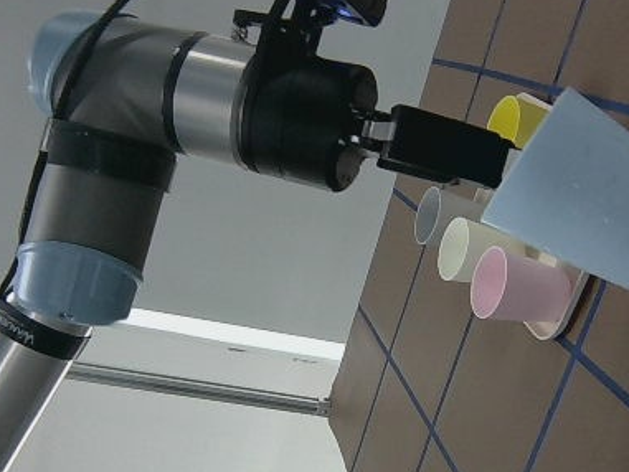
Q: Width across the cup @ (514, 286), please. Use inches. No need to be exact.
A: 3 inches
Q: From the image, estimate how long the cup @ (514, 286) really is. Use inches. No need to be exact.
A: 4 inches
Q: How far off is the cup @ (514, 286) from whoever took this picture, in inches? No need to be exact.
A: 30 inches
